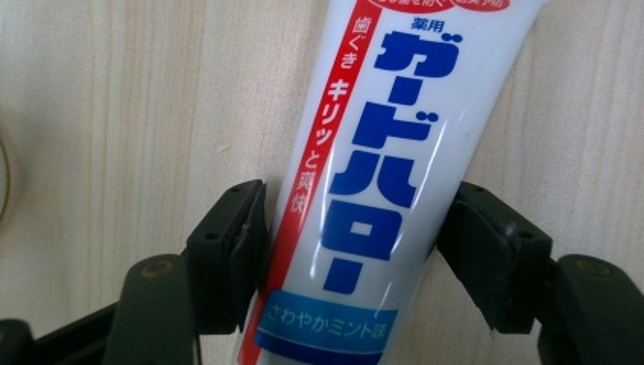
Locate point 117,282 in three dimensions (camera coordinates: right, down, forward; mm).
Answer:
(-75, 36, 119)

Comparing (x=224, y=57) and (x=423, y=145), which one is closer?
(x=423, y=145)

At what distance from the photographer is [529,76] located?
0.11m

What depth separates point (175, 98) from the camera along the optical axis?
116mm

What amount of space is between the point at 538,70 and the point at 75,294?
18.1 centimetres

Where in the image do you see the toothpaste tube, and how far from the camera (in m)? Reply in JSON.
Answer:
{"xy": [380, 189], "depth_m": 0.073}

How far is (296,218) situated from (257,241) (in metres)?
0.01

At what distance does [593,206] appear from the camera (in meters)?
0.11

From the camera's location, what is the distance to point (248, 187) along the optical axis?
89 millimetres

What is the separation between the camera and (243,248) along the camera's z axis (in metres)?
0.07

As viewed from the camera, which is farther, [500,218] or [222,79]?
[222,79]

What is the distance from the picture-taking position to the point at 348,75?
76mm

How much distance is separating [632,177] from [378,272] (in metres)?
0.10

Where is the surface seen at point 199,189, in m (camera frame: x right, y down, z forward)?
(-0.043, 0.002, 0.117)

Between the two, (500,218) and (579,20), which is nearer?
(500,218)

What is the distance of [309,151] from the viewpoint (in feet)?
0.25

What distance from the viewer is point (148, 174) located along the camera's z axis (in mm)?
117

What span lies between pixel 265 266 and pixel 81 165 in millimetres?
86
